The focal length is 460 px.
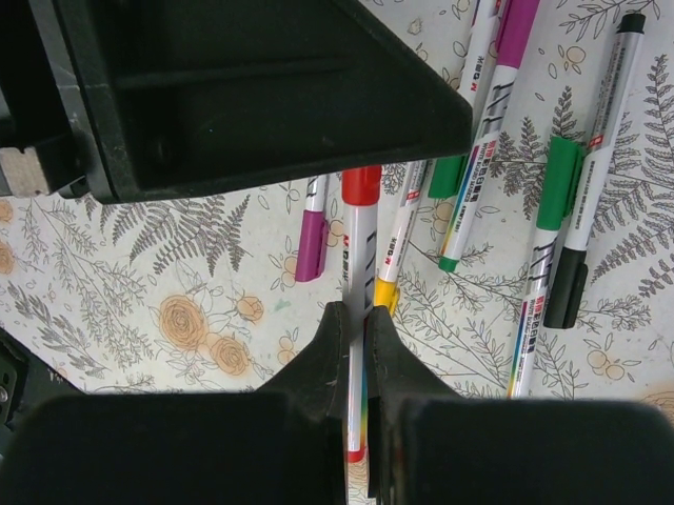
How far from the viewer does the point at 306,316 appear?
276 millimetres

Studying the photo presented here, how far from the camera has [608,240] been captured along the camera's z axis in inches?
8.08

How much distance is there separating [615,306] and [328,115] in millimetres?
180

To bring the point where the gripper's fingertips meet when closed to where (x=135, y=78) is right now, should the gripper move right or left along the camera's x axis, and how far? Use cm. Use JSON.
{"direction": "left", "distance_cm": 4.7}

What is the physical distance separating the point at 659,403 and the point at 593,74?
160 mm

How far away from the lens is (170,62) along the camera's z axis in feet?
0.322

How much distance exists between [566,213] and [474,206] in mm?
42

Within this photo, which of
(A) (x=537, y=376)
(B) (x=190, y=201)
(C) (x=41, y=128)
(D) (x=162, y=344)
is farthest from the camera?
(D) (x=162, y=344)

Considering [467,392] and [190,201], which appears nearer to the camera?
[467,392]

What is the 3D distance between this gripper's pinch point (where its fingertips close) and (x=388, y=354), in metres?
0.052

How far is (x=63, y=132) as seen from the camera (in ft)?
0.302

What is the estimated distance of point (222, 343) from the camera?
30.4 cm

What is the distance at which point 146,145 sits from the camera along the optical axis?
0.096m

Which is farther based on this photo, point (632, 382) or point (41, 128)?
point (632, 382)

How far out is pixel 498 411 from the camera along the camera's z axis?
3.3cm

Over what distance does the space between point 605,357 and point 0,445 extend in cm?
49.5

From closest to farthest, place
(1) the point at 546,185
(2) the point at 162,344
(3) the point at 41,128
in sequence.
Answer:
(3) the point at 41,128 < (1) the point at 546,185 < (2) the point at 162,344

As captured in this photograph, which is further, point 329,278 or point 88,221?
point 88,221

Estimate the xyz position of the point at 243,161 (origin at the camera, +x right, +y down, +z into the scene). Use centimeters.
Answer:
(-2.1, -2.1, 10.6)

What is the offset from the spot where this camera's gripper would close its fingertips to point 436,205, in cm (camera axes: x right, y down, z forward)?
(4.4, -4.4, 8.4)

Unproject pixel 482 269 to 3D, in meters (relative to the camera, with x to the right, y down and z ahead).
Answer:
(0.075, 0.009, 0.230)

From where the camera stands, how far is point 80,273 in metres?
0.341

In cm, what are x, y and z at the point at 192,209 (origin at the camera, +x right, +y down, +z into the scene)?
(-9.0, -2.7, 29.1)

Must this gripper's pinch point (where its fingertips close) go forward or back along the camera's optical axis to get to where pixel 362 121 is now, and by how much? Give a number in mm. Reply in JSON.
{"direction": "back", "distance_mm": 41}

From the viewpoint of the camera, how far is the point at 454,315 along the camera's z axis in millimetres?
241

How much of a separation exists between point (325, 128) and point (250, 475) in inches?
3.45

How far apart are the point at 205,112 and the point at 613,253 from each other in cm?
19.2
